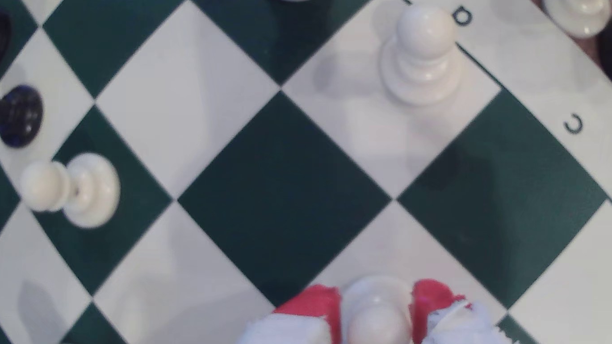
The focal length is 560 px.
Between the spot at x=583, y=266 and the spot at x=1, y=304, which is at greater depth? the spot at x=1, y=304
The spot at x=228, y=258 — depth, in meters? approx. 0.128 m
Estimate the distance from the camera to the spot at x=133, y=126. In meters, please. approx. 0.135 m
